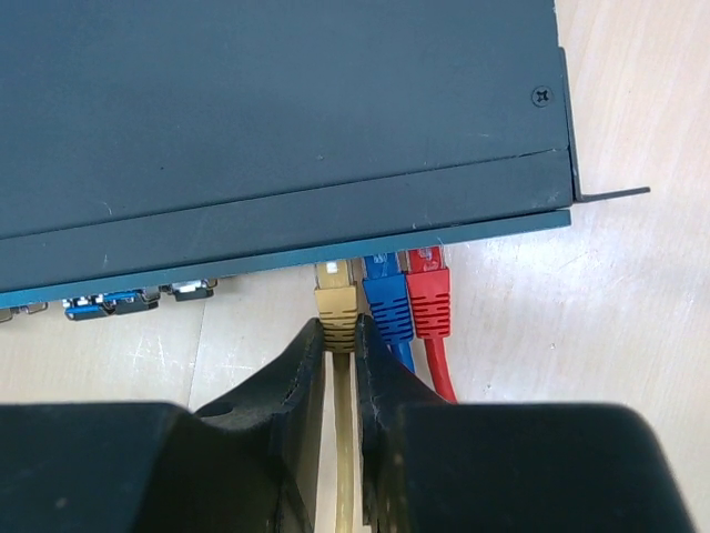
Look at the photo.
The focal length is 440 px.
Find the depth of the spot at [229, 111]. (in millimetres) About 125 millimetres.
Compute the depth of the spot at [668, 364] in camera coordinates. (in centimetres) About 16.7 centimetres.
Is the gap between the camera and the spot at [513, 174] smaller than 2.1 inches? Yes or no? No.
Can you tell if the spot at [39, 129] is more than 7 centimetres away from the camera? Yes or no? Yes.
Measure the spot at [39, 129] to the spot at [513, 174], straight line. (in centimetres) About 13.8 centimetres.
